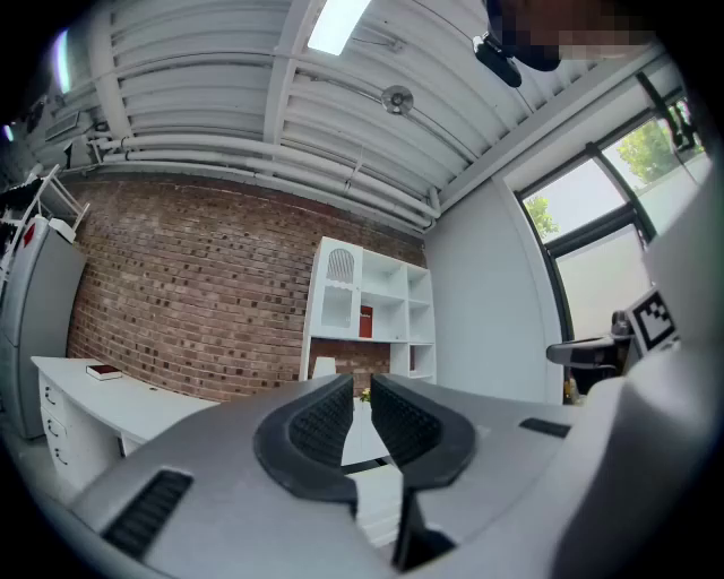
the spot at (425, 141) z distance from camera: 126.8 centimetres
